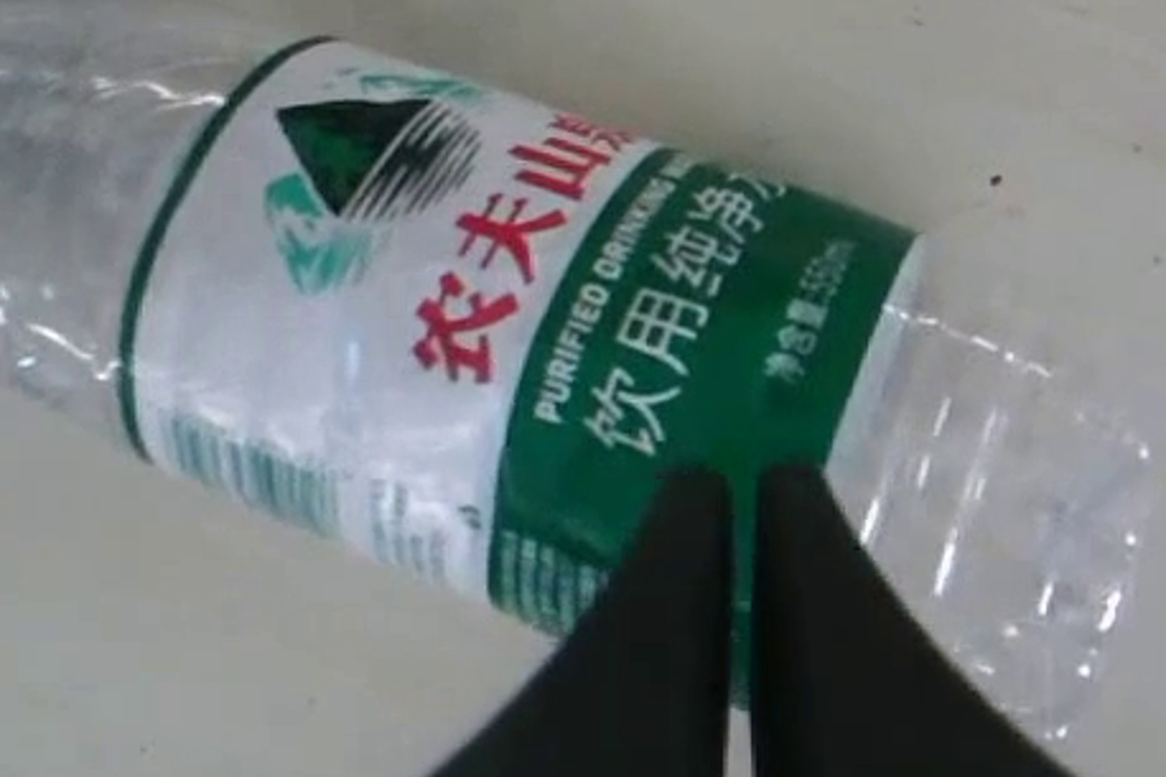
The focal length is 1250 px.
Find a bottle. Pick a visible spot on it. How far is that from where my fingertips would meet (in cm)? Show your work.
Where the fingertips would meet: pixel (742, 555), depth: about 12.0 cm
Bottle: pixel (421, 312), depth: about 16.9 cm
Forward = object depth - fingertip depth = 16.9 - 12.0 = 4.9 cm
Right of the fingertips: about -4.3 cm
Down from the fingertips: about -2.0 cm
Total distance = sqrt(forward^2 + right^2 + down^2) = sqrt(4.9^2 + (-4.3)^2 + (-2.0)^2) = 6.8 cm
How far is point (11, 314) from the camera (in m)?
0.185
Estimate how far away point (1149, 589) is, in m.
0.205
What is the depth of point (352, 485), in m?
0.174
